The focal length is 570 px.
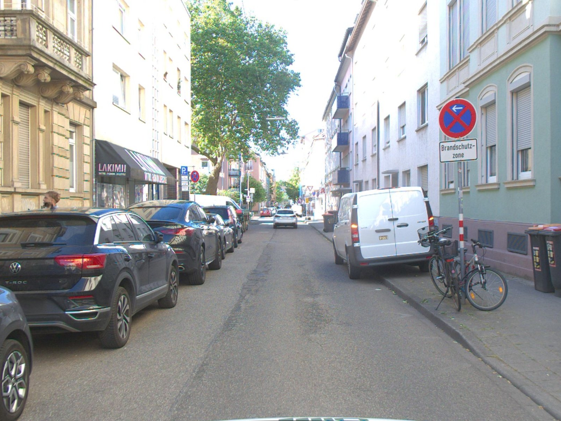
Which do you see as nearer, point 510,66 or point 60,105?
point 510,66

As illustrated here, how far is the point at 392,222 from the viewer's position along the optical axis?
11933mm

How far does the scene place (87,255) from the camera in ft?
19.4

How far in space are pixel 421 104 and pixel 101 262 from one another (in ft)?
57.5

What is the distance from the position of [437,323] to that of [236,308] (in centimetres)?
304

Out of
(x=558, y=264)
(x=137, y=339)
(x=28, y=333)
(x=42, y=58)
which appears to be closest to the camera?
(x=28, y=333)

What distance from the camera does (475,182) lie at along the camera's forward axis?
1423 cm

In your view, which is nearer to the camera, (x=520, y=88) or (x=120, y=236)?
(x=120, y=236)

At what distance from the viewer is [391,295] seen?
10.2 metres

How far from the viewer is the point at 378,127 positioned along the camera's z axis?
29.9m

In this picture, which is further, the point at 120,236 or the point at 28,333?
the point at 120,236

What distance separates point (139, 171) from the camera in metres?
20.6

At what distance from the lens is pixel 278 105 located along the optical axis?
182 ft

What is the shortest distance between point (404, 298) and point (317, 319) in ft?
8.86

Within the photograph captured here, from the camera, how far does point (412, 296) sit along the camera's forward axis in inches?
377

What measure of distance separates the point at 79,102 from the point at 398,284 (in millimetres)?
11967

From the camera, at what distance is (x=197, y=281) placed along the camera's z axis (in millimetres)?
11443

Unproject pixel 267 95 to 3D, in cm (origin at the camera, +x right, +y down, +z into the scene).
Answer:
(-128, -1102, 5686)

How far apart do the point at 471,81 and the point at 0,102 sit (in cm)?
1128

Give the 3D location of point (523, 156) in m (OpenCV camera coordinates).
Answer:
(5.09, -1.07, 11.76)

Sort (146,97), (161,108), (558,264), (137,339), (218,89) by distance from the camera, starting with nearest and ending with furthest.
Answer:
(137,339)
(558,264)
(146,97)
(161,108)
(218,89)

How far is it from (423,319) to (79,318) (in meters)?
4.65

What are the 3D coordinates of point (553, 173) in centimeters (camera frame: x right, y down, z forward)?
(489, -63, 1001)
